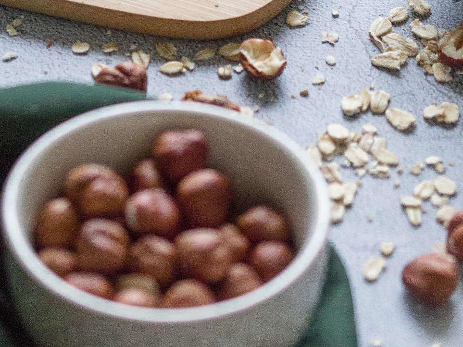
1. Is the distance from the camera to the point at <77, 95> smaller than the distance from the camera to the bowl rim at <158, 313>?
No.
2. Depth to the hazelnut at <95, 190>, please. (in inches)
Roughly 14.8in from the viewpoint.
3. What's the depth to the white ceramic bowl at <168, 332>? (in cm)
I'd say 34.3cm.
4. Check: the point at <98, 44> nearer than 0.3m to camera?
No.
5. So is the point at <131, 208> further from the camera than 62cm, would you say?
No.
